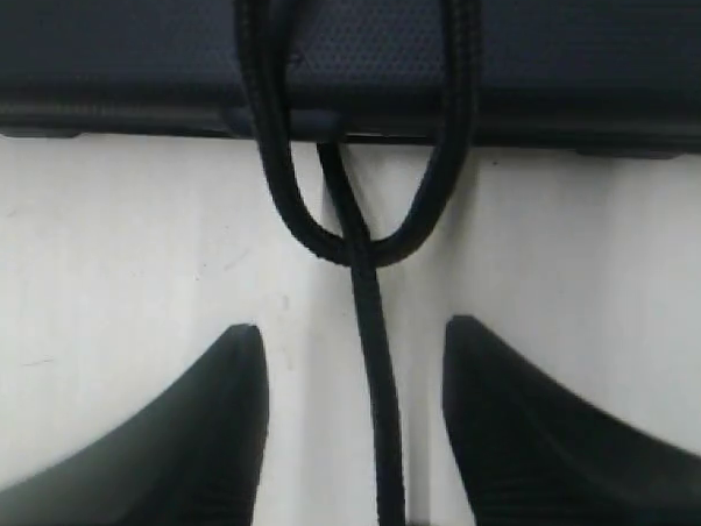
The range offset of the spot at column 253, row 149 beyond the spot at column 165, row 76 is 5.9 centimeters.
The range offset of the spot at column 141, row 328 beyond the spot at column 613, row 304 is 2.7 centimeters.
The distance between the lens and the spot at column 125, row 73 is 12.5 centimeters.
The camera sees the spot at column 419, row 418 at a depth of 18.0 centimeters.
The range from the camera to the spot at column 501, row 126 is 12.1 centimeters.
